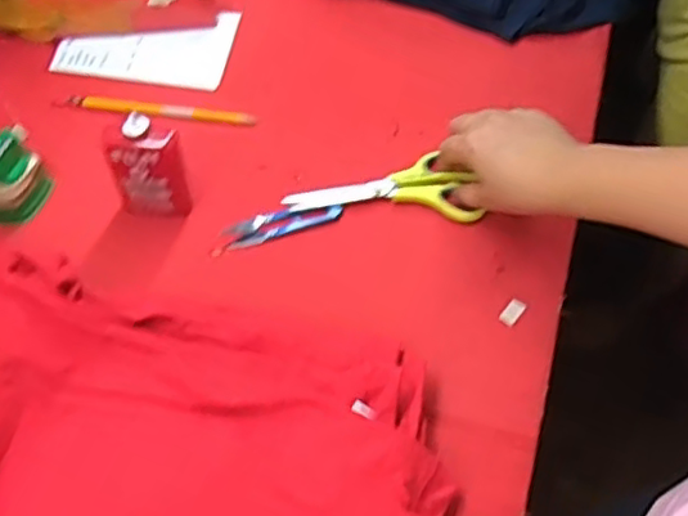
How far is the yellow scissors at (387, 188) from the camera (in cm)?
69.5
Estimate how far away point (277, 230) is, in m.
0.671
